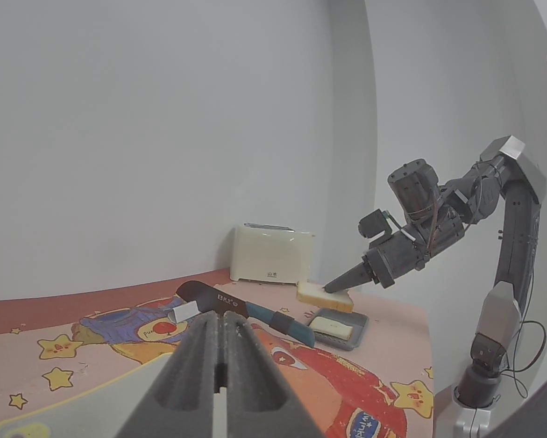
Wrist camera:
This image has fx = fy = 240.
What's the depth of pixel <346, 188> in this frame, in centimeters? 156.6
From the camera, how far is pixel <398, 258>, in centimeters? 35.7
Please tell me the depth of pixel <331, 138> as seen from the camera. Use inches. 61.0
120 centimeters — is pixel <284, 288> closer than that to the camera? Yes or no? Yes
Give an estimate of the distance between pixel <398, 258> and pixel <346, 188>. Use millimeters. 1267
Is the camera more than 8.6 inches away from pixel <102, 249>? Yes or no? Yes
